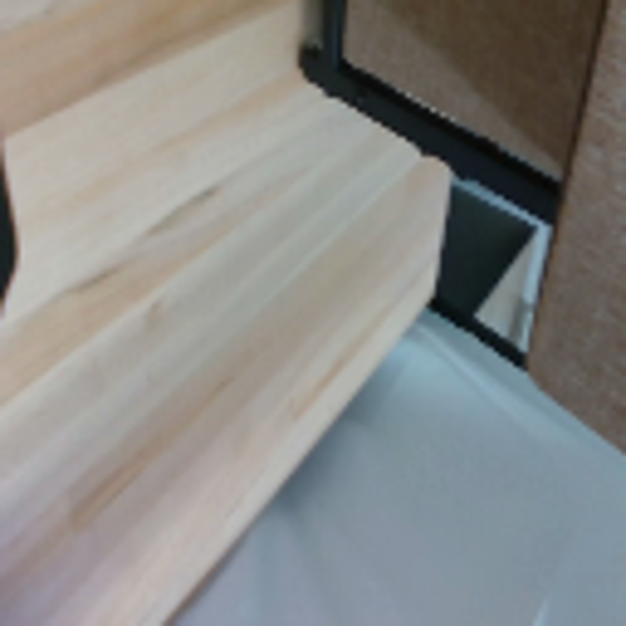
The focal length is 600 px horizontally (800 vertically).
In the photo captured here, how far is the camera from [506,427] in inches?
29.35

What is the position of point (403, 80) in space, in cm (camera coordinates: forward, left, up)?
(40.8, -6.0, 11.6)

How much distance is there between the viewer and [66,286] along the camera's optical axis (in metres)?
0.34

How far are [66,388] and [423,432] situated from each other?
453 millimetres

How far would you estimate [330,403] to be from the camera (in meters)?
0.66

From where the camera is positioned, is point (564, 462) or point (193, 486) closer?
point (193, 486)

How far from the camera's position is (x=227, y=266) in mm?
453

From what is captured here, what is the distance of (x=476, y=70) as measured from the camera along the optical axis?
37.3 centimetres

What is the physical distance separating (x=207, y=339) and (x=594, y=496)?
0.50 m

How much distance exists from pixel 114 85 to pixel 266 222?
0.541ft

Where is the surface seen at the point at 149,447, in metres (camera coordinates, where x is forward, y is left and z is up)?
(0.443, 0.120, -0.074)

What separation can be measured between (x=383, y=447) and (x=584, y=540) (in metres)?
0.23

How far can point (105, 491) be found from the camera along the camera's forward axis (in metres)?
0.42

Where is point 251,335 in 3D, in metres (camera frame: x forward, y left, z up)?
(0.504, 0.052, -0.015)

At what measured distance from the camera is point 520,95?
36.0 centimetres

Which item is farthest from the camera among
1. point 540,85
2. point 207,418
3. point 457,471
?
point 457,471

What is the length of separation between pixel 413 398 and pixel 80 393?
0.46 m

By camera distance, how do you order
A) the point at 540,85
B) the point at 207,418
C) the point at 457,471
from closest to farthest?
the point at 540,85, the point at 207,418, the point at 457,471

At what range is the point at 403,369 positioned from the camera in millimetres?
768

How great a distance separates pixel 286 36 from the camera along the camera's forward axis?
429 millimetres

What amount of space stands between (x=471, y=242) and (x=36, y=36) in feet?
3.03

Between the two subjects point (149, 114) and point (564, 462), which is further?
point (564, 462)

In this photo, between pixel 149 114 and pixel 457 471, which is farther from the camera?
pixel 457 471
